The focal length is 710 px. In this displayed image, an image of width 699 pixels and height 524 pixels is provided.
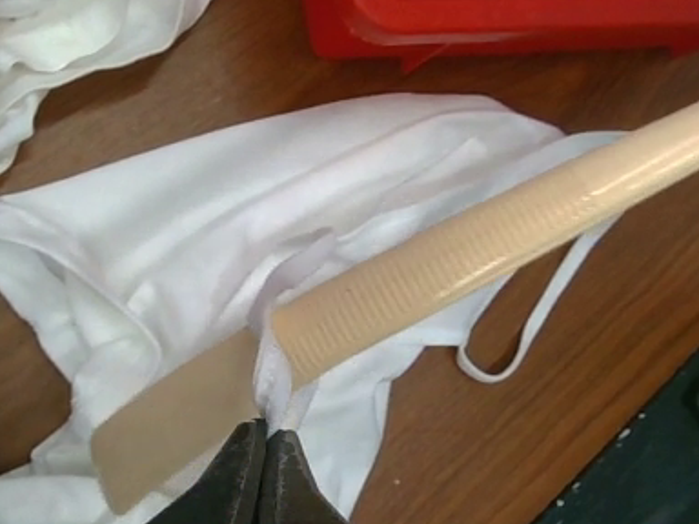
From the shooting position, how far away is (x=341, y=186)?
0.324 m

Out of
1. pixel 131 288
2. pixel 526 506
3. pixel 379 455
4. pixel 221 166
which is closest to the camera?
pixel 131 288

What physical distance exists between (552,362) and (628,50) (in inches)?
7.28

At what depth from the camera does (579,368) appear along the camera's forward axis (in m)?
0.389

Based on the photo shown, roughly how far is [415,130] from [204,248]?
116 mm

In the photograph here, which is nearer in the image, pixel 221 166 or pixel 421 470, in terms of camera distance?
pixel 221 166

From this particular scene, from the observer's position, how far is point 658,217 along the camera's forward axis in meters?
0.421

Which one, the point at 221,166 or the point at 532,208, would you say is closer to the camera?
the point at 532,208

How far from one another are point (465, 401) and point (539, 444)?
5.3cm

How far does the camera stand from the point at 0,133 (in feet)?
0.834

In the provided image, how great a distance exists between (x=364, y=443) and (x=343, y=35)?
6.95 inches

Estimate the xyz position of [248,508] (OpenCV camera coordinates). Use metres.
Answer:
(-0.014, 0.034, 0.094)

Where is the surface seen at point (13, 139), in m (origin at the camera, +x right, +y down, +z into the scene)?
(-0.124, -0.045, 0.258)

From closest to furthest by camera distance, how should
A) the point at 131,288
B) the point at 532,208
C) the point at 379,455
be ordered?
the point at 532,208, the point at 131,288, the point at 379,455

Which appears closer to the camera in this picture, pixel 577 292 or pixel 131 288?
pixel 131 288

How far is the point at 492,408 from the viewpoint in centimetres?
36.3

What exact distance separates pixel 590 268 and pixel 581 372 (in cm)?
5.7

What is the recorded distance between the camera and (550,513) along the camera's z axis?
0.371 m

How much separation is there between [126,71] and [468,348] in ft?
0.676

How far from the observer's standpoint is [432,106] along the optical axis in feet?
1.140

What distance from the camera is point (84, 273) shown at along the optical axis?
0.258 m

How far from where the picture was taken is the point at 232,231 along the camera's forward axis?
0.299 metres

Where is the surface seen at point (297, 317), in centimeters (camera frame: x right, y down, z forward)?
(-1.1, 1.2, 15.3)
